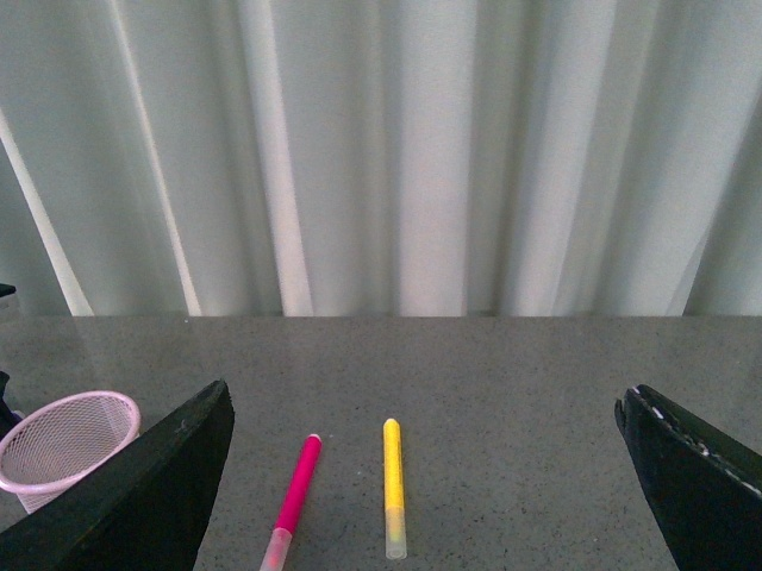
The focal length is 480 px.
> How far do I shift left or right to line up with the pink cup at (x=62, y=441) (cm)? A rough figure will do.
left by 26 centimetres
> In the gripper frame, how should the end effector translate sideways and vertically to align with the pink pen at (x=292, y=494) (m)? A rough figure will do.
left by 0.08 metres / down by 0.27 metres
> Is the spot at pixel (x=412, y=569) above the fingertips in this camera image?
no
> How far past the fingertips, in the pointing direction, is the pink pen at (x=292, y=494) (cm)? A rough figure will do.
about 18 centimetres
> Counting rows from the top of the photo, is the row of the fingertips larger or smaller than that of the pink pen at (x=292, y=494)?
smaller
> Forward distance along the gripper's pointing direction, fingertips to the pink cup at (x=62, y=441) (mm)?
about 183 millimetres
